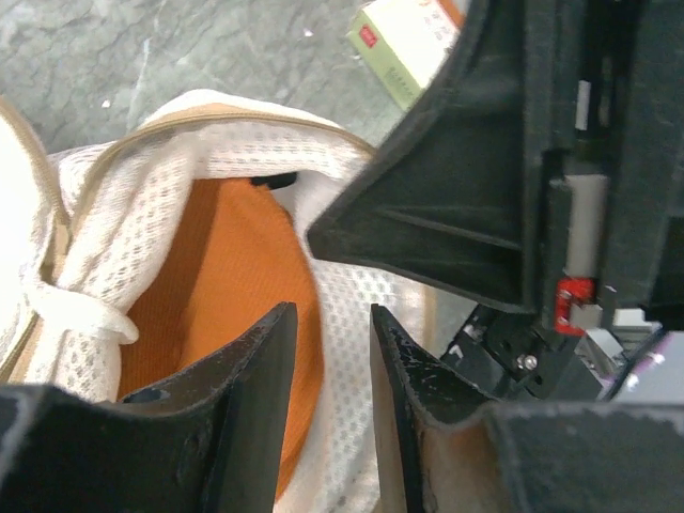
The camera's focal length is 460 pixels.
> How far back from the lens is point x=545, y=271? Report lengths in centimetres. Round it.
11 centimetres or so.
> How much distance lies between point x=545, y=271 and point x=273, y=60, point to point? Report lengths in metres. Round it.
I get 0.24 metres.
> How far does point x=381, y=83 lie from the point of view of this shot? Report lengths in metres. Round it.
The camera is 0.32 metres from point x=381, y=83.
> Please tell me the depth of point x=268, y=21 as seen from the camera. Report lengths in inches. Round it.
The depth is 12 inches.
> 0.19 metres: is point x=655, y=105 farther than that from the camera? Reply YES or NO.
NO
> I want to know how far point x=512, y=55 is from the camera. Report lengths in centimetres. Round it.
I'd say 10 centimetres.
